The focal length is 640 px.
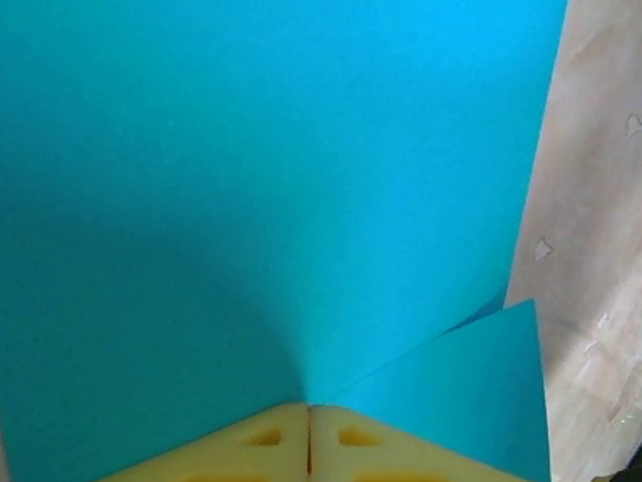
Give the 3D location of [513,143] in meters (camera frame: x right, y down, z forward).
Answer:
(0.036, -0.018, 0.118)

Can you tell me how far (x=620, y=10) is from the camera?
0.139m

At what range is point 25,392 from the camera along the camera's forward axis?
0.059m

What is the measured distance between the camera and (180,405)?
0.076m

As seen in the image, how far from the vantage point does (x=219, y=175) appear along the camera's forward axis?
0.223 ft

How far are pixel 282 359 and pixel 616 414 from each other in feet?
0.839

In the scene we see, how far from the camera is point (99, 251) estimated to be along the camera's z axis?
0.197ft

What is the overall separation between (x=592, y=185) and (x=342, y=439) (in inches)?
4.38

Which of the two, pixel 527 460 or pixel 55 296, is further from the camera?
pixel 527 460

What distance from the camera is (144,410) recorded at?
0.071 meters

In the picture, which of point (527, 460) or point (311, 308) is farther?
point (527, 460)

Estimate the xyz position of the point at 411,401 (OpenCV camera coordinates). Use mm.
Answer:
(16, 29, 118)

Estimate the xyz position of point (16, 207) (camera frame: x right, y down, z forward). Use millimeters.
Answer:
(-26, -3, 52)

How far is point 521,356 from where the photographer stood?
5.67 inches

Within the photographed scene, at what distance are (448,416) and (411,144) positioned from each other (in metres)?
0.061

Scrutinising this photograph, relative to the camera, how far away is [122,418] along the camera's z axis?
0.227 feet

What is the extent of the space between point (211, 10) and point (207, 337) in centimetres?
3.7

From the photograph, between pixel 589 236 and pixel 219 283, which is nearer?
pixel 219 283

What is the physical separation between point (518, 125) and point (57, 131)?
89 millimetres

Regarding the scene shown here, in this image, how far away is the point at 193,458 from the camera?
7.6 centimetres

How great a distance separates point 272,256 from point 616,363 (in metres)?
0.218

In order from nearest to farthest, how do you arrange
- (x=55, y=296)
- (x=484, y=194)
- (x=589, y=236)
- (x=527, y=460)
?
(x=55, y=296), (x=484, y=194), (x=527, y=460), (x=589, y=236)

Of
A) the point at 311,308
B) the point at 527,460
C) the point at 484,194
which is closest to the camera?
the point at 311,308
